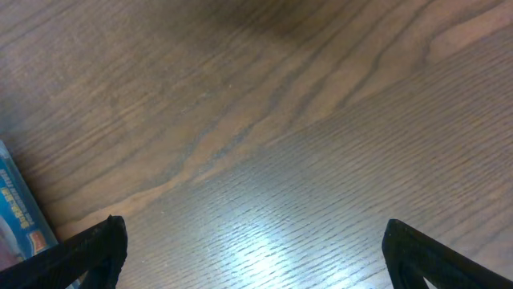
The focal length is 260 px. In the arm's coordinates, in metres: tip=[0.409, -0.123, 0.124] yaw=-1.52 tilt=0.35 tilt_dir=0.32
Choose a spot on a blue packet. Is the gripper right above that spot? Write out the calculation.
Blue packet: pixel (27, 237)
Where the gripper would land: (269, 169)
Error right in the image ≈ -0.221 m
Error up in the image ≈ -0.065 m
Image right, in the arm's axes = (cos(yaw), sin(yaw)) = (cos(-1.52), sin(-1.52)) = (0.051, -0.999)
Image up, in the arm's axes = (-sin(yaw), cos(yaw)) = (0.999, 0.051)
Move = error right * image right + error up * image up = -0.221 * (0.051, -0.999) + (-0.065) * (0.999, 0.051) = (-0.076, 0.217) m
Target = tip + move = (0.409, -0.123) + (-0.076, 0.217) = (0.333, 0.094) m
Length of the move = sqrt((-0.076)^2 + 0.217^2) = 0.230 m
Lined up (within 0.02 m)? 0.230 >= 0.02, so no
